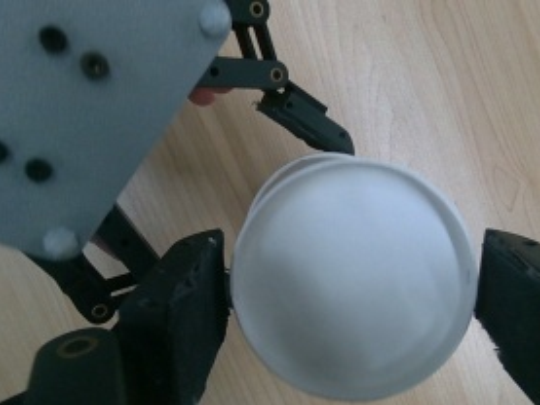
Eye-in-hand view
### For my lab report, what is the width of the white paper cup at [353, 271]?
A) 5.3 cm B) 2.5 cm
A)

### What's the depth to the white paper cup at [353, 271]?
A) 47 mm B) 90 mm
B)

